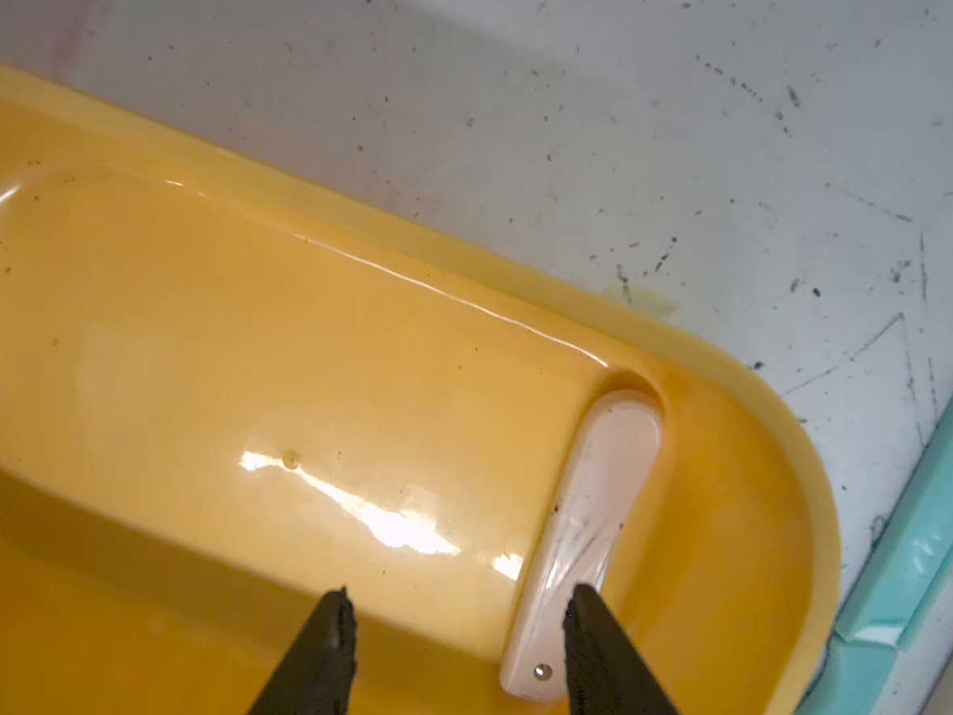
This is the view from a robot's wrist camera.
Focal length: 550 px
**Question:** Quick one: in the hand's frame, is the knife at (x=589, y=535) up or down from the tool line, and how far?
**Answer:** Move 4.2 cm down.

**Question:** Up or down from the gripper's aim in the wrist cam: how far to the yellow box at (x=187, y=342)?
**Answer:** It's 0.5 cm up.

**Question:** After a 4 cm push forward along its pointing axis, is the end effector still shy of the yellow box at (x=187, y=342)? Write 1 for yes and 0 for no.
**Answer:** 1

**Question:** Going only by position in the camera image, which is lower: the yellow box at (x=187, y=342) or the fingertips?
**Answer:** In the camera image, the fingertips appear lower than the yellow box at (x=187, y=342).

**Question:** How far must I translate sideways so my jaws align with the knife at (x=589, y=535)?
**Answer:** I'd say 4.1 cm to the right.

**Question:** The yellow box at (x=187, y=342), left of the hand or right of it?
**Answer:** From what I can see, left.

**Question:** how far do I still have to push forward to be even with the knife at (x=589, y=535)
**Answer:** Looks like 5.8 cm.

